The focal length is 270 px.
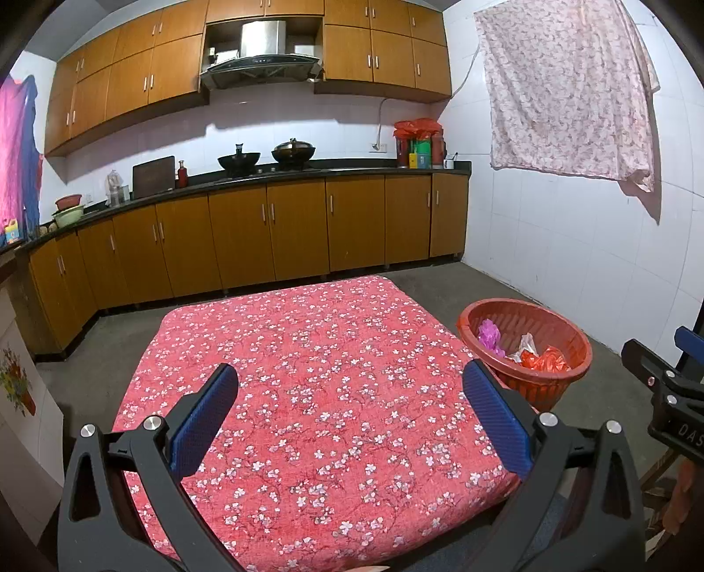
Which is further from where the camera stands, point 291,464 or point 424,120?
point 424,120

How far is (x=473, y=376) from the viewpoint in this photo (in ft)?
0.331

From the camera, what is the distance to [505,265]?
1726 mm

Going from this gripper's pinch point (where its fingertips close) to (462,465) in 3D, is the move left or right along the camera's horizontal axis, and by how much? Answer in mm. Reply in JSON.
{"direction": "right", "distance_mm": 112}

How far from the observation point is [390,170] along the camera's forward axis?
5.690 feet

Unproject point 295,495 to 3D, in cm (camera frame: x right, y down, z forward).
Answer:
(-5.3, 19.6, 19.3)

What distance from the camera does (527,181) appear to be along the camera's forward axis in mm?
1376

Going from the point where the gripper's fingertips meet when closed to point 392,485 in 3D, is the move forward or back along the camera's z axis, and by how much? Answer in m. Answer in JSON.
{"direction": "forward", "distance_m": 0.072}

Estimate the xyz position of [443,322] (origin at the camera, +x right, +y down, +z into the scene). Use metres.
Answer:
(0.490, 0.194, 1.388)

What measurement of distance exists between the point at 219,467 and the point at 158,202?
173.6 centimetres

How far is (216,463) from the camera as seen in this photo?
21.5cm

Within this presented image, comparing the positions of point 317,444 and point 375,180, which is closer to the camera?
point 317,444

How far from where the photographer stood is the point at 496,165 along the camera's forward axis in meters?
1.590

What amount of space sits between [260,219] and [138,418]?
1.516 m

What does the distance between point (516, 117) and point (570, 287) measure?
1.144m

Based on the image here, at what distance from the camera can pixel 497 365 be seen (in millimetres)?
344

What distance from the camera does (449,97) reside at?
5.962 feet

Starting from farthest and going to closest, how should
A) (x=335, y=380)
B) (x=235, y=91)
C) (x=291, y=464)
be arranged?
1. (x=235, y=91)
2. (x=335, y=380)
3. (x=291, y=464)

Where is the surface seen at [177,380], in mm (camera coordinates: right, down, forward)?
(-267, 144, 333)

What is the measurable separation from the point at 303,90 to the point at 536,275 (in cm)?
225.7

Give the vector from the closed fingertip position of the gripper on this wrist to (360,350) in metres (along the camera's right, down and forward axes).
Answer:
(0.012, 0.064, 0.276)

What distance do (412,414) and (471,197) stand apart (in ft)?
6.807

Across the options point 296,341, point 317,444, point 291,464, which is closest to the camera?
point 291,464

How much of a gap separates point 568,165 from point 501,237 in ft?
2.486

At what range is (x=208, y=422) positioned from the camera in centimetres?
7.9

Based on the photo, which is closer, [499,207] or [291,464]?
[291,464]

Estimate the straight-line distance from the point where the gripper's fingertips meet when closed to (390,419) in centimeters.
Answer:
19.7
